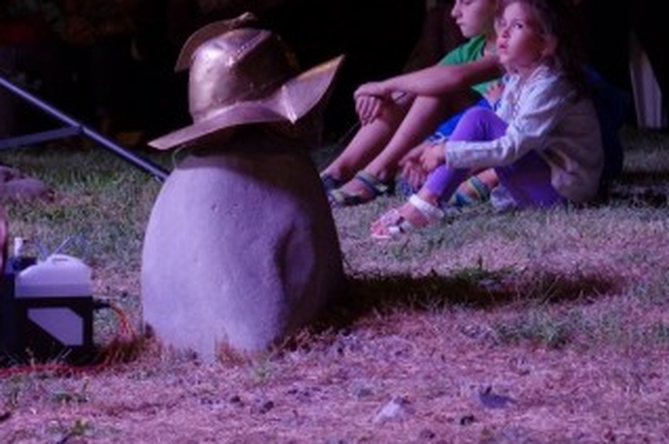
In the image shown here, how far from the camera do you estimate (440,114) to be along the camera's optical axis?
19.6 feet

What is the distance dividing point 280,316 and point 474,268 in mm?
970

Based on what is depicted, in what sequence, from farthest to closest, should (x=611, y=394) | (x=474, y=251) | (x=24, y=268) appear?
(x=474, y=251)
(x=24, y=268)
(x=611, y=394)

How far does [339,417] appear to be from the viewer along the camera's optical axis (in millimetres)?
2909

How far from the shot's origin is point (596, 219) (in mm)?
4899

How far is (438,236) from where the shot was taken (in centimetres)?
484

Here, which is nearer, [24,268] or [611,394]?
[611,394]

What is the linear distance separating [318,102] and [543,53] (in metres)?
1.85

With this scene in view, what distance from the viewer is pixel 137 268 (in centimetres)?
459

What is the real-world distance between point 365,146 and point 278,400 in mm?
3177

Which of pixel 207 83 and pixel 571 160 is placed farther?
pixel 571 160

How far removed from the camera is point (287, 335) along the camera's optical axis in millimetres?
3473

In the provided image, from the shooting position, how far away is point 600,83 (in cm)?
560

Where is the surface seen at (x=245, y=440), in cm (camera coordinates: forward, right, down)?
(276, -16, 38)

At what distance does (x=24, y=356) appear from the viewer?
11.2ft

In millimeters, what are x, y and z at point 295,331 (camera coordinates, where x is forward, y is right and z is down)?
(3498, -86, 242)

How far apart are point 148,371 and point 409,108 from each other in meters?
2.97

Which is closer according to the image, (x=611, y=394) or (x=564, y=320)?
(x=611, y=394)

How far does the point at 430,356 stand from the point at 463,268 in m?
0.95

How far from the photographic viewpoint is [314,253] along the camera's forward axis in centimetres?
352

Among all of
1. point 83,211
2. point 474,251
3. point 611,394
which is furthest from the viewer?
point 83,211

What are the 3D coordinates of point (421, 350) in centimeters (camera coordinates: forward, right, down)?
(344, 19, 28)

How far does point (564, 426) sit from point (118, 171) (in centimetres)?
463
